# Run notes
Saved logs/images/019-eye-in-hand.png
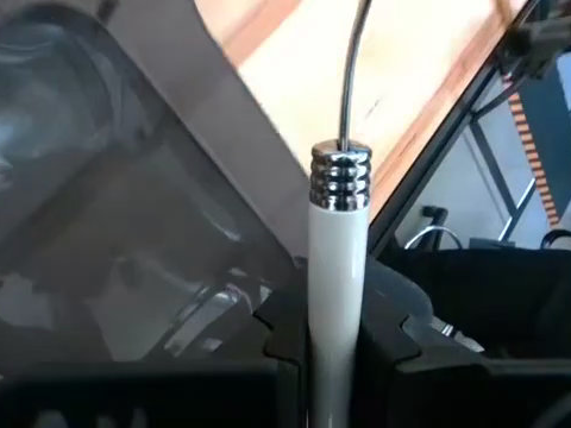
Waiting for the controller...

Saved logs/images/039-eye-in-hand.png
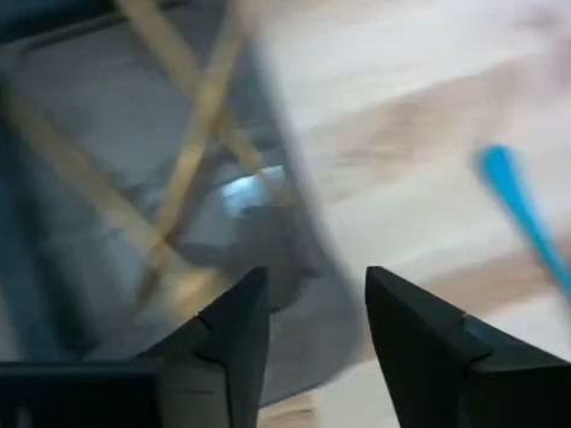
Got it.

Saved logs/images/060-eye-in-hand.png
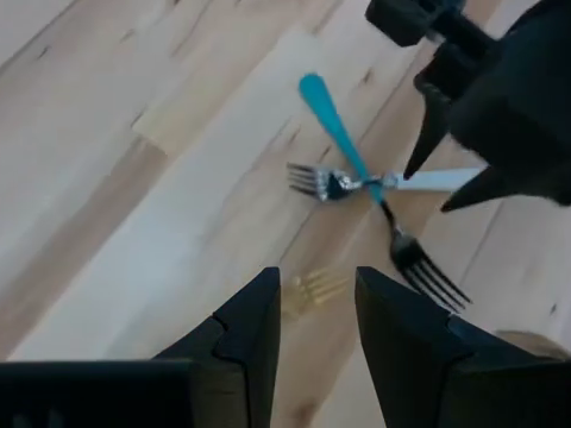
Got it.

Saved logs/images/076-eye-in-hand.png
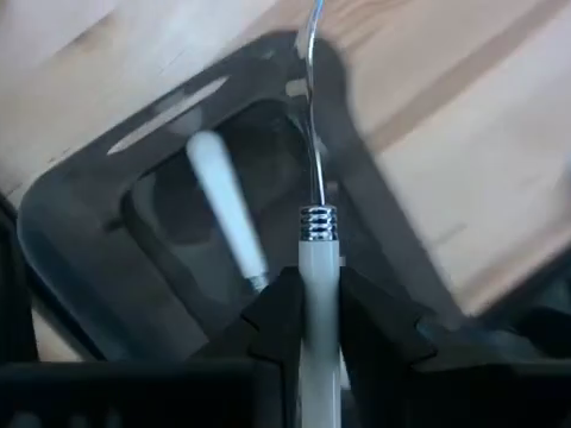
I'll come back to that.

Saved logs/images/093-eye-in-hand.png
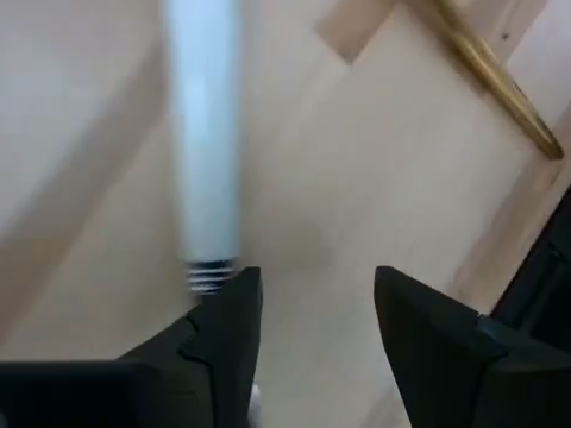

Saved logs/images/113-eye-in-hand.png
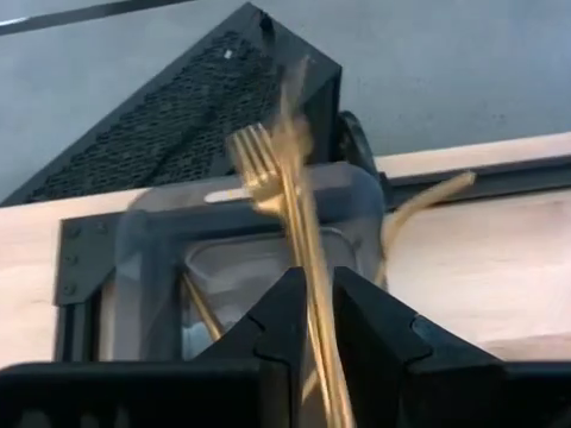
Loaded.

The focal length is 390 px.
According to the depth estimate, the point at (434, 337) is 66 millimeters from the camera.
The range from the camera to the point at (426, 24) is 1390 millimeters.
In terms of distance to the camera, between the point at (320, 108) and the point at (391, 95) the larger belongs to the point at (391, 95).
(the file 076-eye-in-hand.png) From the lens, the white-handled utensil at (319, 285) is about 93 millimeters away.
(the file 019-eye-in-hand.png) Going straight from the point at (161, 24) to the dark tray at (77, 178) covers 74 millimeters.
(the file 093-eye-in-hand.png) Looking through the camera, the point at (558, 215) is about 141 millimeters away.
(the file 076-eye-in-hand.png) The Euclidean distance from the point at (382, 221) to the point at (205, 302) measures 119 millimeters.
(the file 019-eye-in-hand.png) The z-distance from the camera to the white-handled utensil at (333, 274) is 70 millimeters.
